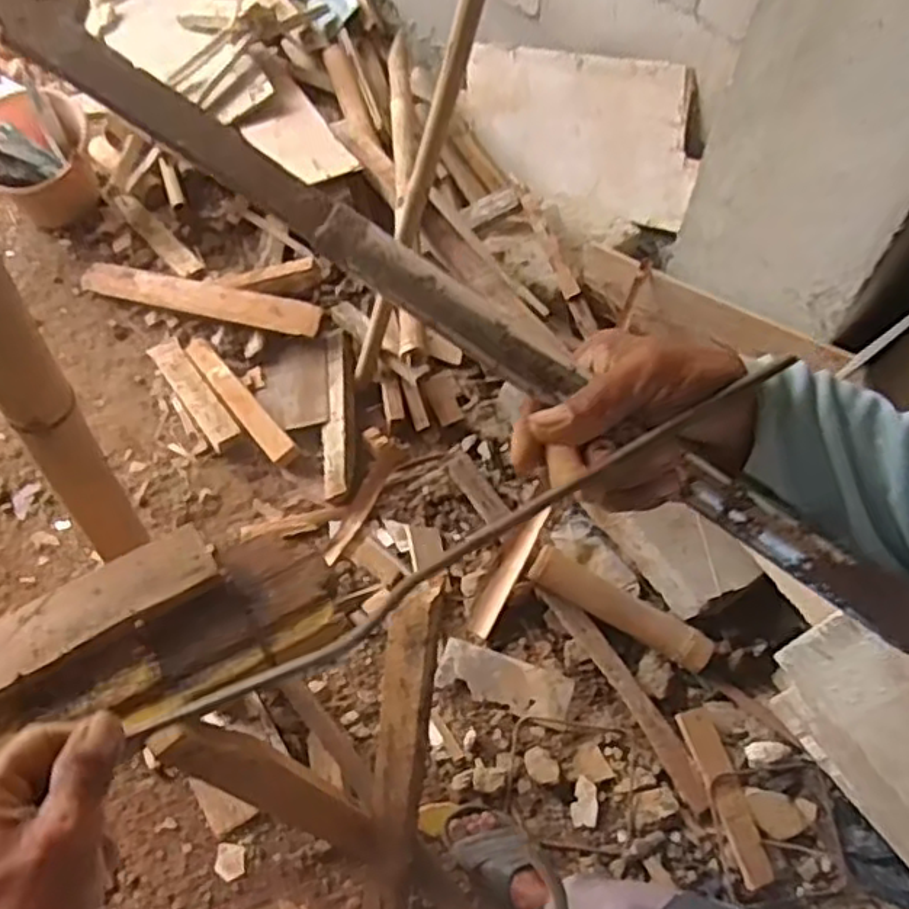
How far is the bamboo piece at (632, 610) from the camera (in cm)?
154.3
